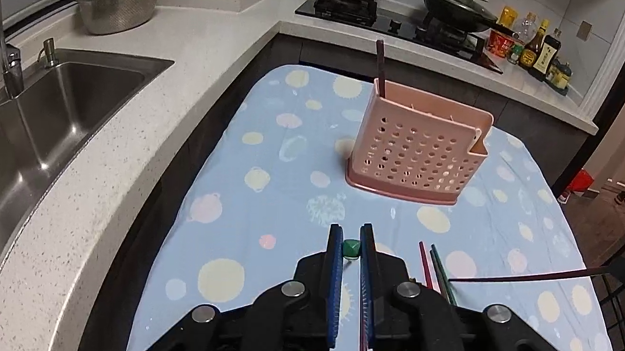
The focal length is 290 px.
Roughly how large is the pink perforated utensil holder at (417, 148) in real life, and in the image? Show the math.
Actual size ≈ 15.8 cm
Edges: (404, 199), (437, 96)
Size in pixels = √((437 - 404)² + (199 - 96)²) = 108 px
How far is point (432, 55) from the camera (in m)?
0.849
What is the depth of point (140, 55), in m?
0.447
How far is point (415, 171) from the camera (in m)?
0.398
